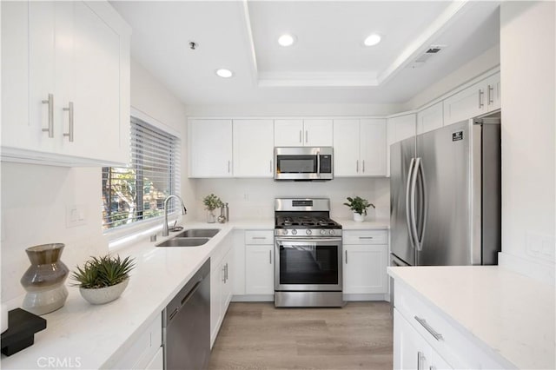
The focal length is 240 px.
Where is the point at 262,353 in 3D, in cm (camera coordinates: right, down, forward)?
(-12, 138, 193)

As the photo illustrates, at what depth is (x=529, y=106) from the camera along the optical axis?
46.9 inches

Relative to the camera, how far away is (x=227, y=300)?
96.3 inches

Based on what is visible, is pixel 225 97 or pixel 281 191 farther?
pixel 281 191

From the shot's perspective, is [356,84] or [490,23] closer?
[490,23]

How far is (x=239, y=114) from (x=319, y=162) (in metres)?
1.23

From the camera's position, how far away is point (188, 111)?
3111 mm

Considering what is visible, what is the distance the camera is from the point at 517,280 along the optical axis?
1.12m

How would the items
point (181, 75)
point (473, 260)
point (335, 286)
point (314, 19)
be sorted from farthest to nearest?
point (335, 286)
point (181, 75)
point (314, 19)
point (473, 260)

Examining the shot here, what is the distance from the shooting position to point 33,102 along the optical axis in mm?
736

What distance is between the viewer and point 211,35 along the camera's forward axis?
159 cm

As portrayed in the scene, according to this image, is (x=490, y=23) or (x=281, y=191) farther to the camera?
(x=281, y=191)

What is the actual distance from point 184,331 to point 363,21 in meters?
2.29

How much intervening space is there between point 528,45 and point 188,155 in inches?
121

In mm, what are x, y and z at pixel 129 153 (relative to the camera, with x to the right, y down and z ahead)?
(-788, -168, 1249)

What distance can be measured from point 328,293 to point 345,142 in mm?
1832

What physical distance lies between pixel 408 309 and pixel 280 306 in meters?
1.80

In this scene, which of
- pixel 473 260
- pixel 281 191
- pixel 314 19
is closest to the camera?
pixel 473 260

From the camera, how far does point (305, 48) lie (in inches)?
80.4

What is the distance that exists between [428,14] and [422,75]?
0.79 m

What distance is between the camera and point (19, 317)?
2.43 feet

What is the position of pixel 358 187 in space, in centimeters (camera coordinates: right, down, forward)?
(113, 3, 331)

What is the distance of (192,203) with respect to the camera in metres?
3.19
